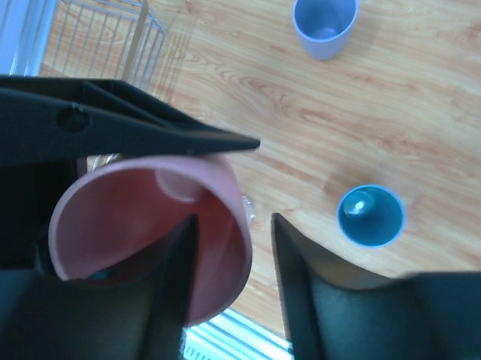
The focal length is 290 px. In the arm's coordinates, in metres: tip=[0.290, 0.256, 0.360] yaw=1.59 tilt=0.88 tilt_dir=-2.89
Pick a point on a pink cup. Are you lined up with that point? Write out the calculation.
Pink cup: at (122, 206)
Where the gripper would land if it went straight down: (235, 218)
Error right in the picture ≈ -0.061 m
Error up in the picture ≈ 0.005 m
Picture right, in the arm's axes = (cos(yaw), sin(yaw)) = (cos(1.59), sin(1.59)) = (-0.019, 1.000)
Picture up, in the arm's axes = (-sin(yaw), cos(yaw)) = (-1.000, -0.019)
Move = error right * picture right + error up * picture up = -0.061 * (-0.019, 1.000) + 0.005 * (-1.000, -0.019) = (-0.004, -0.061) m
New position = tip + move = (0.290, 0.256) + (-0.004, -0.061) = (0.286, 0.195) m
Length of the move = sqrt((-0.004)^2 + (-0.061)^2) = 0.061 m
Lined up (within 0.02 m)? 0.061 >= 0.02, so no
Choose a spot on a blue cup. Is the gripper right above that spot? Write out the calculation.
Blue cup: at (323, 22)
Where the gripper would land if it went straight down: (235, 218)
Error right in the picture ≈ 0.049 m
Error up in the picture ≈ 0.253 m
Picture right, in the arm's axes = (cos(yaw), sin(yaw)) = (cos(1.59), sin(1.59)) = (-0.019, 1.000)
Picture up, in the arm's axes = (-sin(yaw), cos(yaw)) = (-1.000, -0.019)
Move = error right * picture right + error up * picture up = 0.049 * (-0.019, 1.000) + 0.253 * (-1.000, -0.019) = (-0.254, 0.044) m
New position = tip + move = (0.290, 0.256) + (-0.254, 0.044) = (0.036, 0.300) m
Length of the move = sqrt((-0.254)^2 + 0.044^2) = 0.258 m
Lined up (within 0.02 m)? 0.258 >= 0.02, so no
